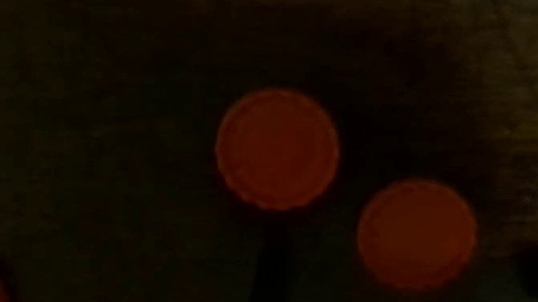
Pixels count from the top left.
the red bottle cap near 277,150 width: 3.2 cm.
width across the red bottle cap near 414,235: 3.1 cm.
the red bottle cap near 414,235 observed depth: 15.6 cm.
